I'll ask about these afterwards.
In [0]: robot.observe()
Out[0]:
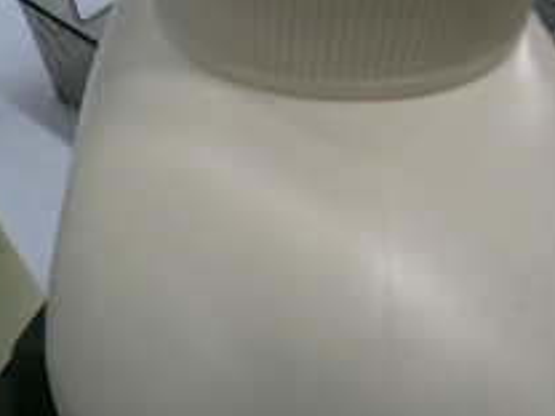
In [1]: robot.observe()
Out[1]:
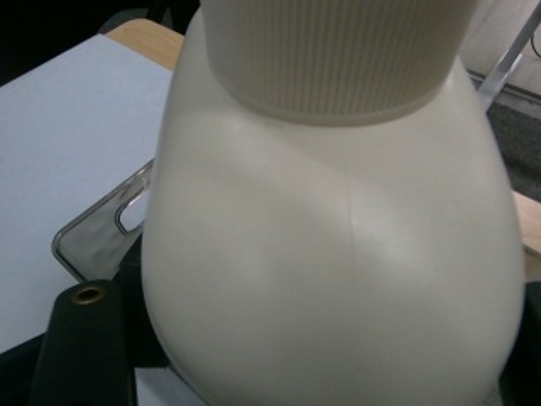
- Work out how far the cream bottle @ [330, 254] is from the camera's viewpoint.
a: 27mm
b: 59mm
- b
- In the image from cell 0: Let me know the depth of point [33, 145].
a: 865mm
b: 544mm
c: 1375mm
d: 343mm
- d
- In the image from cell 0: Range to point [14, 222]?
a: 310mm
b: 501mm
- a
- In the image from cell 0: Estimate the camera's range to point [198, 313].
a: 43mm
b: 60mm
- b
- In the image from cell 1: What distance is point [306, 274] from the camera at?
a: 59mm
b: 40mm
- a
